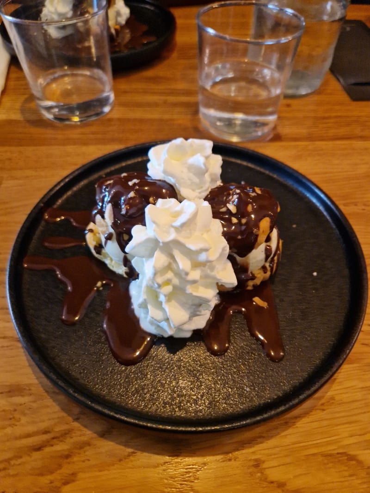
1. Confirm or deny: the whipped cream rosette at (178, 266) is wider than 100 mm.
No
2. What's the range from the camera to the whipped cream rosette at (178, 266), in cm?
35.2 cm
